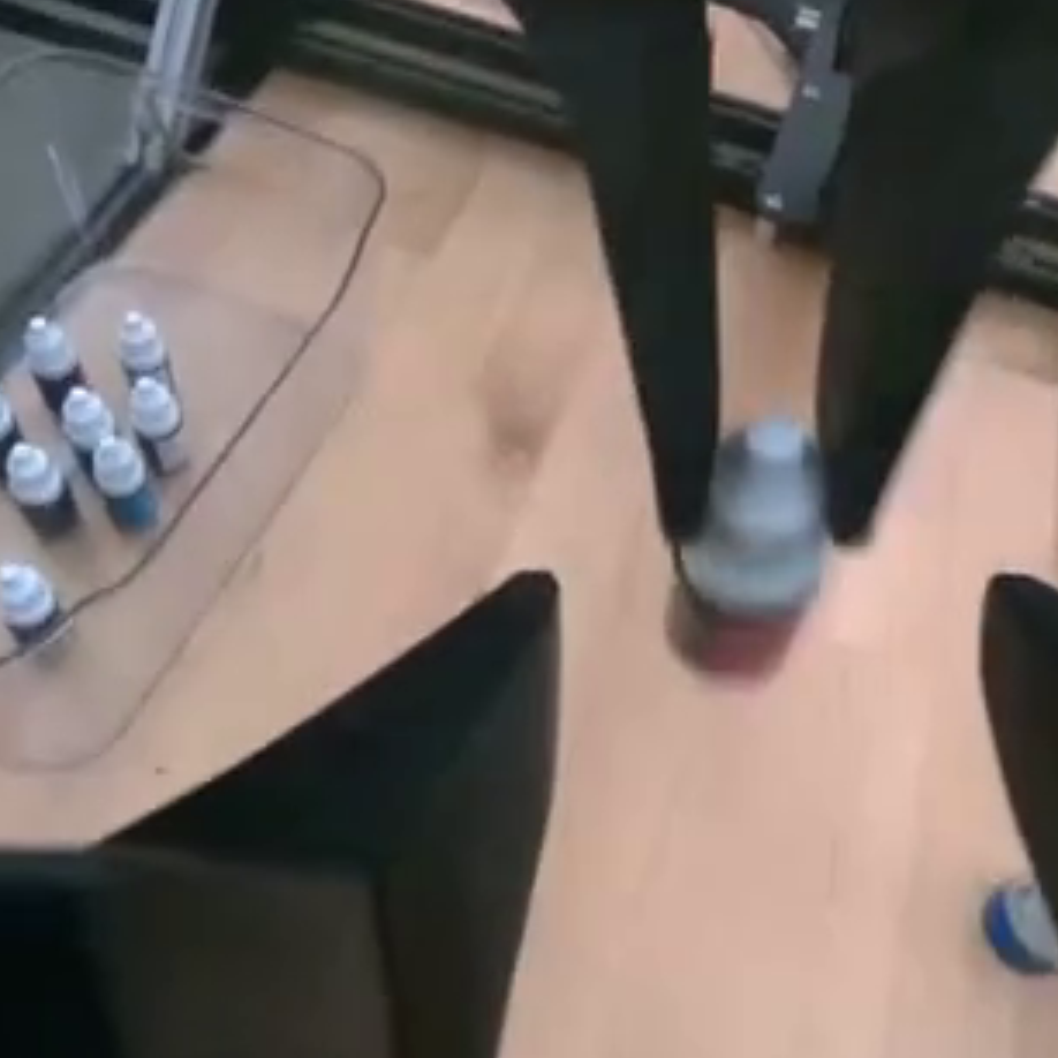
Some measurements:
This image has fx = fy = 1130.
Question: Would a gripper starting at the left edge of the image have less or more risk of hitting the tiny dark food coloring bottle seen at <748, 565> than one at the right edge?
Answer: less

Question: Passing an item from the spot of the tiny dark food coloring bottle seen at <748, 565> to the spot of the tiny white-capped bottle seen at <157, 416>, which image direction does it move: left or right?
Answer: left

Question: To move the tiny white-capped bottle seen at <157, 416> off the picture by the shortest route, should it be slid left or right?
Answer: left

